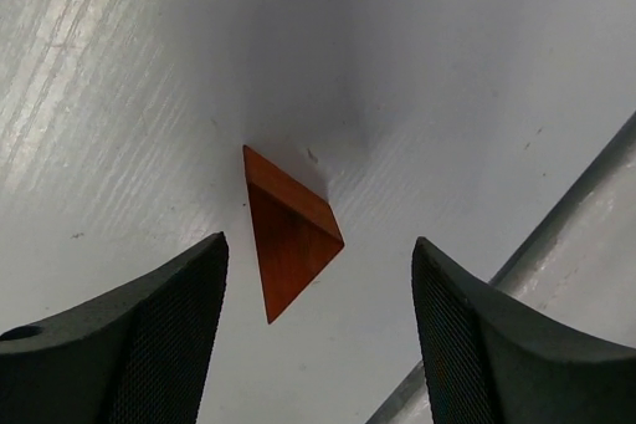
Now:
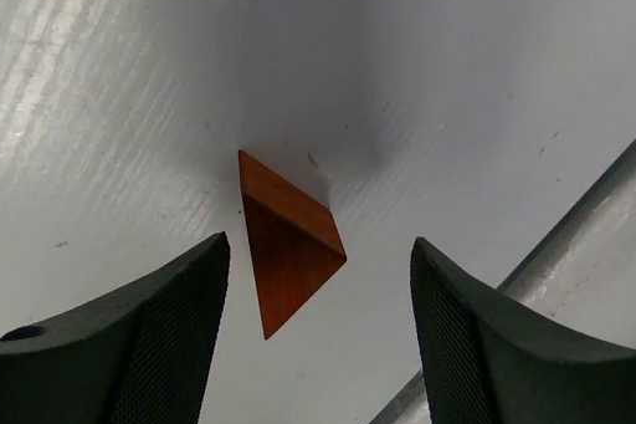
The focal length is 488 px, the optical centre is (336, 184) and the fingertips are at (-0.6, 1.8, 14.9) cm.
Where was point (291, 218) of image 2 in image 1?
[292, 204]
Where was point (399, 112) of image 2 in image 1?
[392, 110]
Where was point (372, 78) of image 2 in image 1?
[366, 78]
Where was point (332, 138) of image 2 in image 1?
[330, 134]
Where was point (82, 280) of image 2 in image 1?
[96, 270]
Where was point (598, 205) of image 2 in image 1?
[583, 199]
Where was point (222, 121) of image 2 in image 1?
[228, 118]
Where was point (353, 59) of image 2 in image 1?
[348, 60]
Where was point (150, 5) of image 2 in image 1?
[163, 12]
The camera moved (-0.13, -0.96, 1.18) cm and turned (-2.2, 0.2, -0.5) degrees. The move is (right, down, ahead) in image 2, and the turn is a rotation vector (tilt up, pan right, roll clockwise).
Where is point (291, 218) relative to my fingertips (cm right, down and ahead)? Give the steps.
Match in image 1: (292, 204)
Lens distortion: small
Corrected for the turn = (292, 204) rotated by (2.2, -0.2, 0.5) degrees = (290, 185)
Parallax in y = 185 − 218 = -33 px
Pixels from centre = 185 − 184 = 1 px
Depth = (focal length × move down − pixels from centre × move ahead) / parallax = (488 × (-0.96) − 1 × 1.18) / (-33) = (-468.48 − 1.18) / (-33) = -469.66 / (-33) = 14.2 cm
Right of the camera = (x − centre x) × depth / focal length = (291 − 336) × 14.2 / 488 = -1.3 cm
Down from the camera = (y − centre y) × depth / focal length = (218 − 184) × 14.2 / 488 = 1.0 cm
From the fingertips = (right, down, depth) − fingertips = (-1.3, 1.0, 14.2) − (-0.6, 1.8, 14.9) = (-0.7, -0.8, -0.7) cm
Would closing now pinch that exact spot? maybe
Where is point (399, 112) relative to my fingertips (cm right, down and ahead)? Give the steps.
Match in image 1: (392, 110)
Lens distortion: small
Corrected for the turn = (392, 110) rotated by (2.2, -0.2, 0.5) degrees = (391, 91)
Parallax in y = 91 − 112 = -21 px
Pixels from centre = 91 − 184 = -93 px
Depth = (focal length × move down − pixels from centre × move ahead) / parallax = (488 × (-0.96) − (-93) × 1.18) / (-21) = (-468.48 − (-109.74)) / (-21) = -358.74 / (-21) = 17.1 cm
Right of the camera = (x − centre x) × depth / focal length = (399 − 336) × 17.1 / 488 = 2.2 cm
Down from the camera = (y − centre y) × depth / focal length = (112 − 184) × 17.1 / 488 = -2.5 cm
From the fingertips = (right, down, depth) − fingertips = (2.2, -2.5, 17.1) − (-0.6, 1.8, 14.9) = (2.8, -4.3, 2.2) cm
Would closing now pinch that exact spot? no
